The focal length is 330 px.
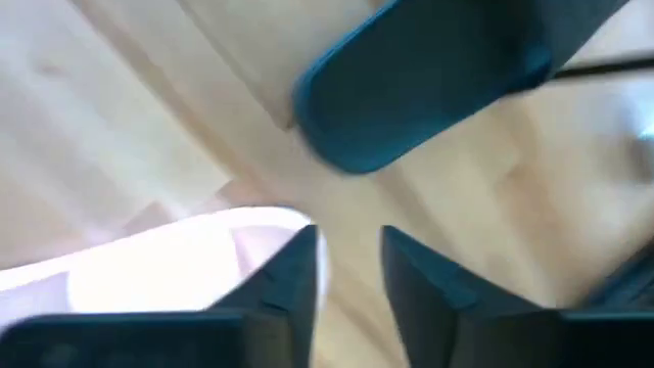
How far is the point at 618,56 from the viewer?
24.5cm

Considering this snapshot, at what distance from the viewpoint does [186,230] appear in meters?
0.207

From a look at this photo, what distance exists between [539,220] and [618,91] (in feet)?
0.374

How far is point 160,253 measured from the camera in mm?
207

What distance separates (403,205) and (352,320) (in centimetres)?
9.3

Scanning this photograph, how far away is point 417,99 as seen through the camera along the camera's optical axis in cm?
21.8

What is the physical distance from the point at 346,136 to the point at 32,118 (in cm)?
17.7

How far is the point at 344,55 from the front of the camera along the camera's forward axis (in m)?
0.204

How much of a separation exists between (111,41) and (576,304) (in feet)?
1.311

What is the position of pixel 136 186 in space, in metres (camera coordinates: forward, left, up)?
(0.196, 0.113, -0.001)

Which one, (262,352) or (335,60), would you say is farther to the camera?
(335,60)

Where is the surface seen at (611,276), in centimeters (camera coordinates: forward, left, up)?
(29.1, -25.2, -8.1)

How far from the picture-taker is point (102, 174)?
0.191 metres

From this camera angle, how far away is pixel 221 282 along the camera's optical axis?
0.219m

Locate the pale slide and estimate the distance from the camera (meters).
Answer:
[175,260], 0.210 meters

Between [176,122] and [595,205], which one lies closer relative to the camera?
[176,122]

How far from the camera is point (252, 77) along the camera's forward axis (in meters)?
0.197

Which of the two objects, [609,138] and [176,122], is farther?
[609,138]
